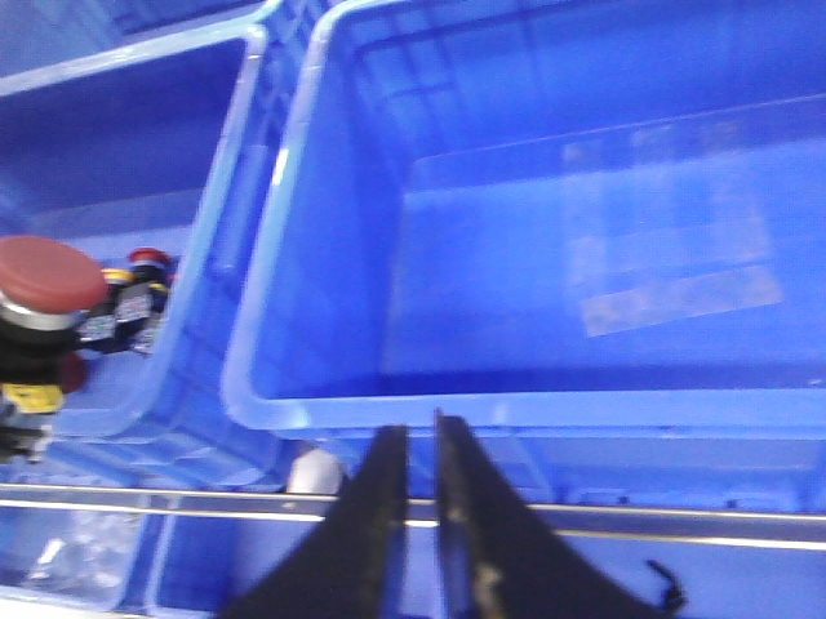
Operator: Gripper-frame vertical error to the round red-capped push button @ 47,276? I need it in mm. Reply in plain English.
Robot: For the arm to point straight at the round red-capped push button @ 47,276, its up/down shift in the gripper's own frame is 4 mm up.
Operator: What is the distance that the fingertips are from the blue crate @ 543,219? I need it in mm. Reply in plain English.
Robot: The gap from the gripper tips to the blue crate @ 543,219 is around 422 mm.
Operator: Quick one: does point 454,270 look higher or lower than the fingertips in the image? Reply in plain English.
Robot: In the image, point 454,270 appears higher than the fingertips.
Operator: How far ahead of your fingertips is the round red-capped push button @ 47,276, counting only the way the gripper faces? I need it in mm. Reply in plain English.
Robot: Only counting the approach direction, the round red-capped push button @ 47,276 is forward of the fingertip plane by 98 mm.
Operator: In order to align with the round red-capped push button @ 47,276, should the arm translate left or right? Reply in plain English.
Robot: Measured against the claw, the round red-capped push button @ 47,276 lies left.
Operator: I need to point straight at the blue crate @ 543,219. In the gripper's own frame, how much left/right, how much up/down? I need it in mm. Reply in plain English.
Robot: In the gripper frame, pointing the fingers straight at the blue crate @ 543,219 calls for a shift of 103 mm right and 53 mm down.
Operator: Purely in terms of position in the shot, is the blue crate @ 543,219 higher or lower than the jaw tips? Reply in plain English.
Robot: In the shot, the blue crate @ 543,219 appears higher than the jaw tips.
